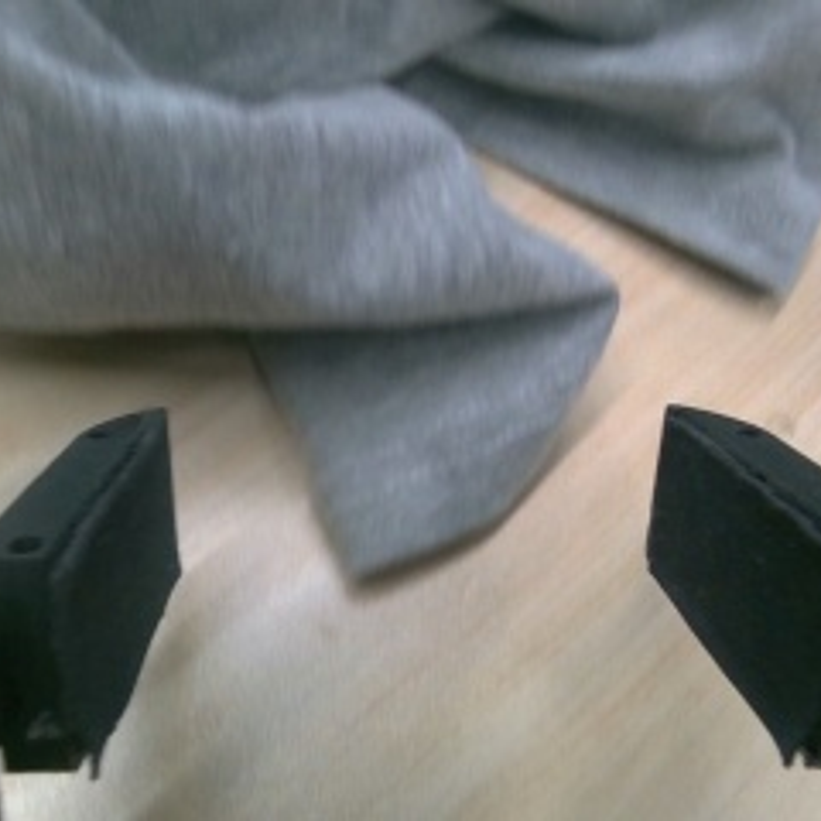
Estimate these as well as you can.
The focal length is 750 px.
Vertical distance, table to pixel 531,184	0.0 inches.
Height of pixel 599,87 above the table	1.0 inches.
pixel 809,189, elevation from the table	0.6 inches.
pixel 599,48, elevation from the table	1.2 inches.
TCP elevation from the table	0.9 inches.
